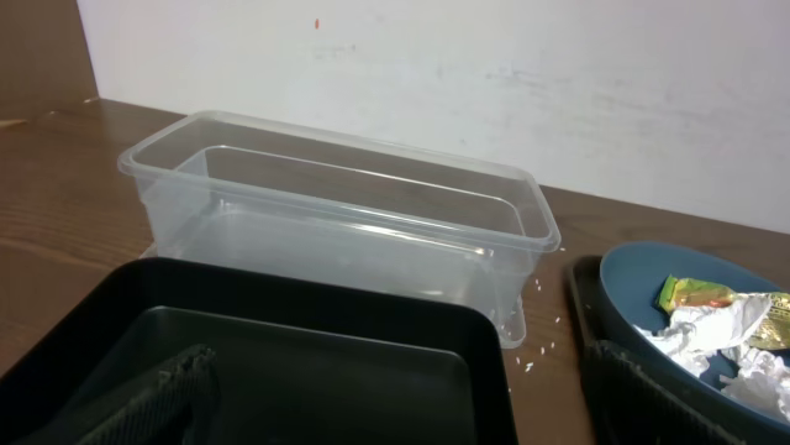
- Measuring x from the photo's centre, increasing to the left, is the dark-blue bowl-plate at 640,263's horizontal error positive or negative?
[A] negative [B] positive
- A
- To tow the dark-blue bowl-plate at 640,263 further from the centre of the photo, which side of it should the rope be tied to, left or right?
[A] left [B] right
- B
